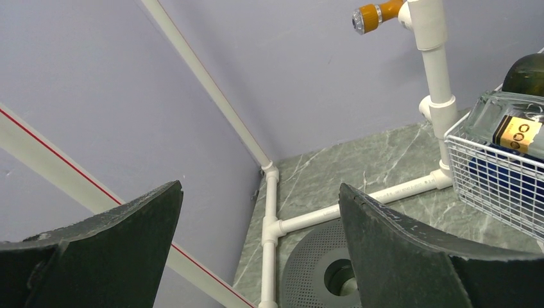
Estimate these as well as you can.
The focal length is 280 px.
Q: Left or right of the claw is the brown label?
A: Right
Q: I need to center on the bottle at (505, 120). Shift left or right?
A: Right
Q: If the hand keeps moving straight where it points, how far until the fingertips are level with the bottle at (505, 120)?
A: 6.2 inches
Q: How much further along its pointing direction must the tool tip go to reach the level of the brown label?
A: 5.4 inches
